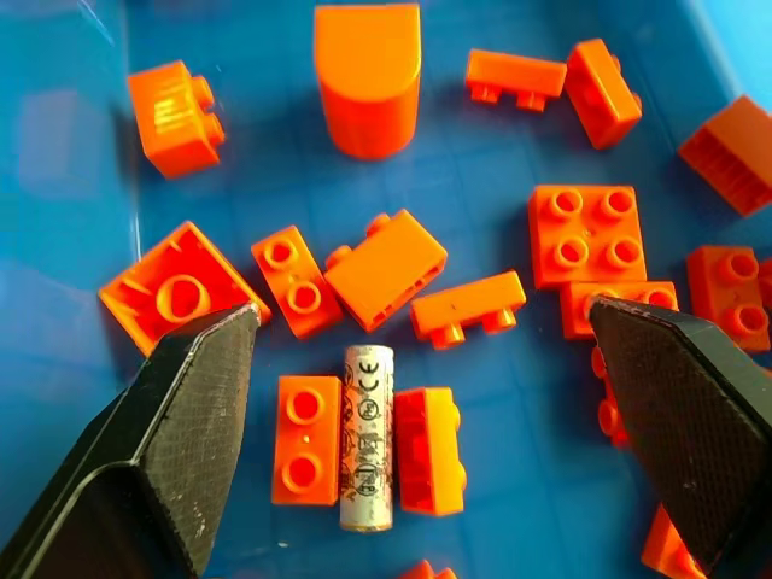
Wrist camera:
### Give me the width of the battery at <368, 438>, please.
Around 1.3 centimetres

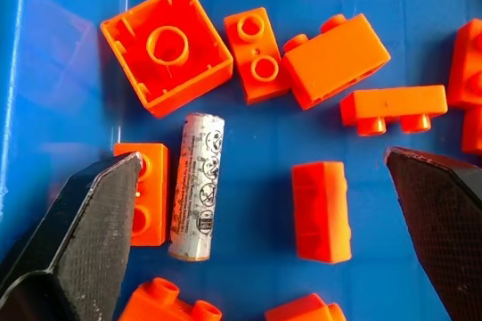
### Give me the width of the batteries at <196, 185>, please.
Around 1.3 centimetres

